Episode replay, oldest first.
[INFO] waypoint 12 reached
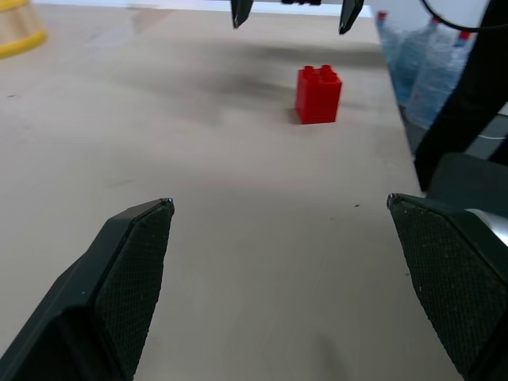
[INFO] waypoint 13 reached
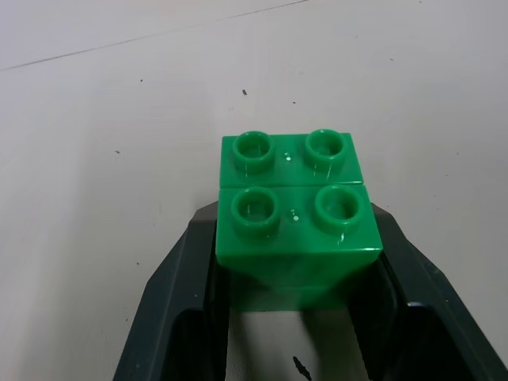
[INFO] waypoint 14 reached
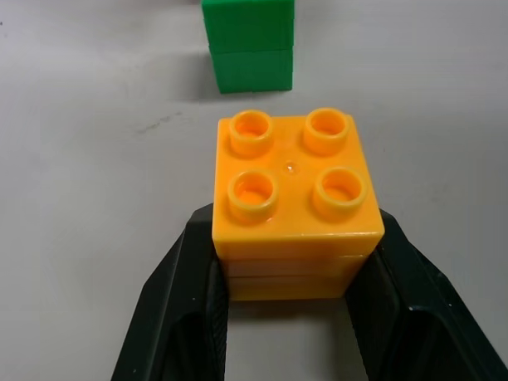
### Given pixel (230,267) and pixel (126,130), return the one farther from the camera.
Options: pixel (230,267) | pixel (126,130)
pixel (126,130)

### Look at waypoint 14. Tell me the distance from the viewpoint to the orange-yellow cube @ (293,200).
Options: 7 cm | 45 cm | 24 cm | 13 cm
7 cm

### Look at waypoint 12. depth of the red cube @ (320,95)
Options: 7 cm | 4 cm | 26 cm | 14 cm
26 cm

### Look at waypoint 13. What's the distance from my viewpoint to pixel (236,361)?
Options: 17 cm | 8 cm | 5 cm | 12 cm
8 cm

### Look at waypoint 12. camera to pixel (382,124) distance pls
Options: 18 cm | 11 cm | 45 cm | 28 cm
28 cm

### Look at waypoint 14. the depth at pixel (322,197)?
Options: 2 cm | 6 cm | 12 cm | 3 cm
6 cm

